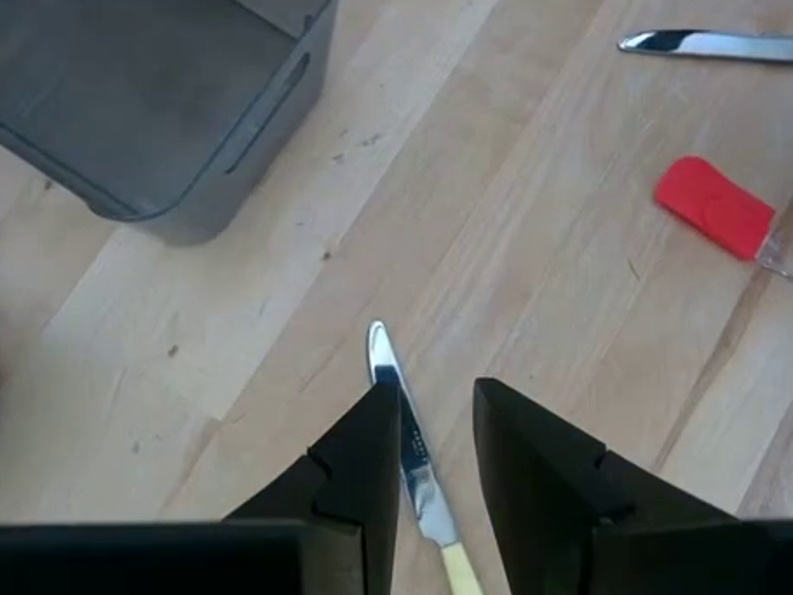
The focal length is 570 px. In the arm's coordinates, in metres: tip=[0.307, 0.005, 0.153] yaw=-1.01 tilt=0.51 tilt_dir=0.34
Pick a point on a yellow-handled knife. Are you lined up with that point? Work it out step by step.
Yellow-handled knife: pixel (413, 478)
Going straight down, the gripper lands at: (362, 391)
Gap right in the image ≈ 0.024 m
Gap up in the image ≈ -0.040 m
Image right, in the arm's axes = (cos(yaw), sin(yaw)) = (cos(-1.01), sin(-1.01)) = (0.532, -0.847)
Image up, in the arm's axes = (-sin(yaw), cos(yaw)) = (0.847, 0.532)
Move = gap right × image right + gap up × image up = 0.024 × (0.532, -0.847) + (-0.040) × (0.847, 0.532) = (-0.021, -0.042) m
Target = tip + move = (0.307, 0.005) + (-0.021, -0.042) = (0.286, -0.037) m
Distance to move = √((-0.021)² + (-0.042)²) = 0.047 m
Lined up (within 0.02 m)? 0.047 ≥ 0.02, so no
